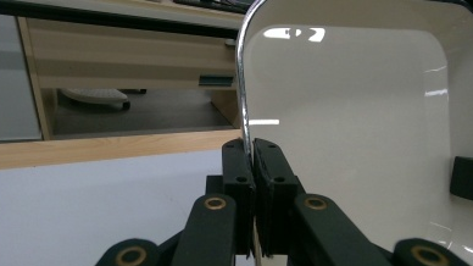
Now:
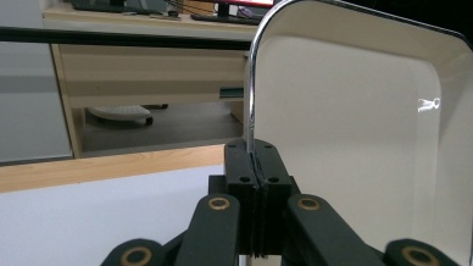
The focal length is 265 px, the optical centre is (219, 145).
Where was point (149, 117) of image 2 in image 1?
[126, 102]
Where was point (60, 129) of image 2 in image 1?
[28, 110]
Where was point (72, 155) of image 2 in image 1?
[41, 137]
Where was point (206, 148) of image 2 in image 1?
[176, 135]
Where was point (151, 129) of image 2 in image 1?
[128, 114]
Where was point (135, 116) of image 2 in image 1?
[112, 100]
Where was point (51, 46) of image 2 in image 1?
[18, 20]
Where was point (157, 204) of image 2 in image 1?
[118, 191]
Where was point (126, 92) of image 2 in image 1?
[101, 74]
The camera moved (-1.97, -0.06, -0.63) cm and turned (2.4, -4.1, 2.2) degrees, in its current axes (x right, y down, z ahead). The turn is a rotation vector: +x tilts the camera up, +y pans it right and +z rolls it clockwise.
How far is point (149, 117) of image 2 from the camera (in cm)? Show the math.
In image 1: (126, 102)
Lens distortion: small
Corrected for the turn = (126, 102) rotated by (-2.4, 4.1, -2.2) degrees = (146, 117)
Shift in x = 146 − 149 = -3 px, too small to triangulate
Estimated depth ≈ 185.9 cm
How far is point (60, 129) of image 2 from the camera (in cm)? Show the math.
In image 1: (28, 110)
Lens distortion: small
Corrected for the turn = (28, 110) rotated by (-2.4, 4.1, -2.2) degrees = (55, 129)
Shift in x = 55 − 60 = -5 px, too small to triangulate
Estimated depth ≈ 124.5 cm
